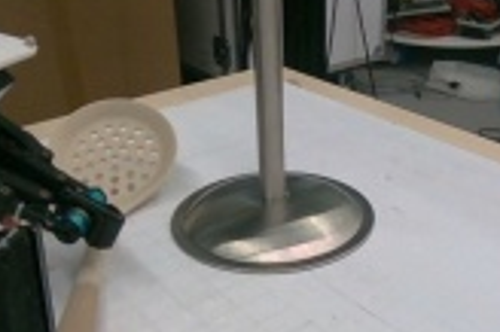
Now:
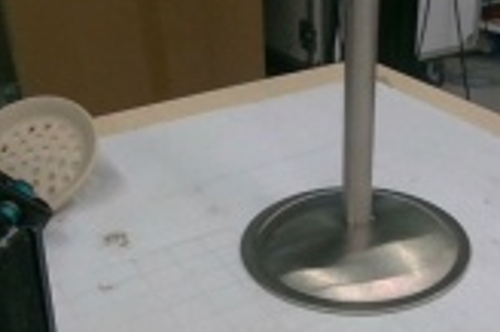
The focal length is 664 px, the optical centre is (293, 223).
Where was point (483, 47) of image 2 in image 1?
[390, 58]
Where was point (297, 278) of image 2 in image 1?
[224, 249]
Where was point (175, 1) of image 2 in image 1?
[88, 20]
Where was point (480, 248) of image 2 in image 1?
[382, 214]
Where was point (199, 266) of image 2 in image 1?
[134, 245]
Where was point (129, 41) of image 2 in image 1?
[43, 61]
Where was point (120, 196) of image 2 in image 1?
hidden
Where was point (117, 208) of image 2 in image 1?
hidden
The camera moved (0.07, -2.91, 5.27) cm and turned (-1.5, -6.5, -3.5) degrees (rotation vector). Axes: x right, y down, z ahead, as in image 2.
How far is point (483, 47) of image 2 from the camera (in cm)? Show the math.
Match in image 1: (390, 58)
Lens distortion: small
Without the rotation = (390, 58) rotated by (1.5, 6.5, 3.5) degrees = (480, 44)
Shift in x = 480 - 483 = -3 px, too small to triangulate
Depth ≈ 294.5 cm
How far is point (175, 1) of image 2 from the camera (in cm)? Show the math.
Match in image 1: (88, 20)
Lens distortion: small
Without the rotation = (88, 20) rotated by (1.5, 6.5, 3.5) degrees = (180, -3)
Shift in x = 180 - 175 = 5 px, too small to triangulate
Depth ≈ 191.8 cm
